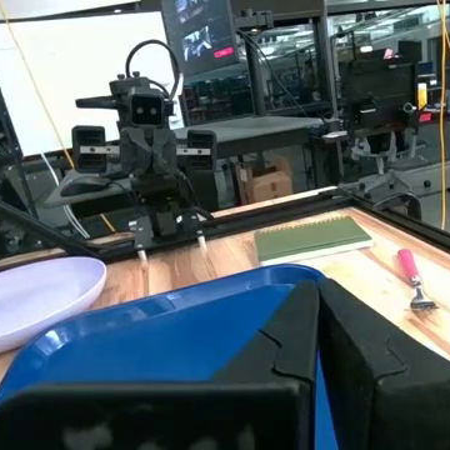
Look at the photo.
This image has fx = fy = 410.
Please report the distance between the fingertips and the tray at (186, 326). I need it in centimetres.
I estimate 39.5 cm.
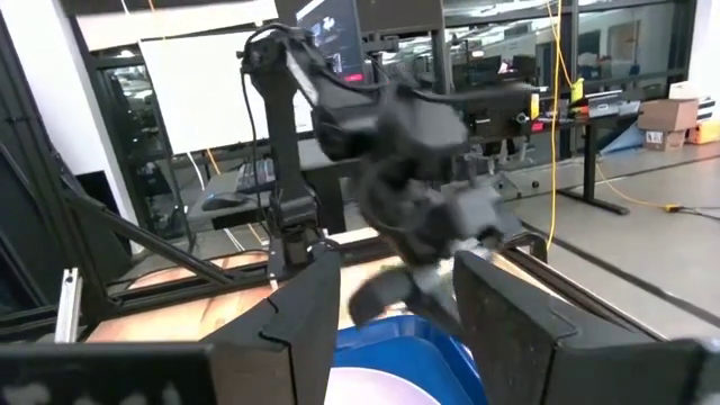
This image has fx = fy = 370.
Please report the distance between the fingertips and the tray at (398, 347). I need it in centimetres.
I estimate 39.6 cm.
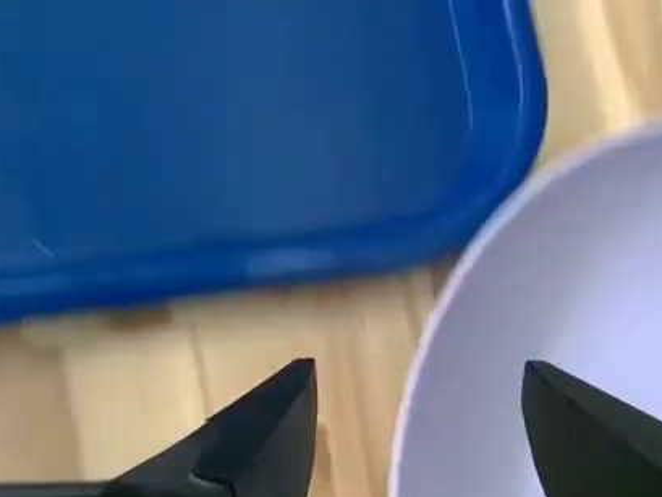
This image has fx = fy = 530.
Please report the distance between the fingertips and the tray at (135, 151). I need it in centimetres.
I estimate 13.0 cm.
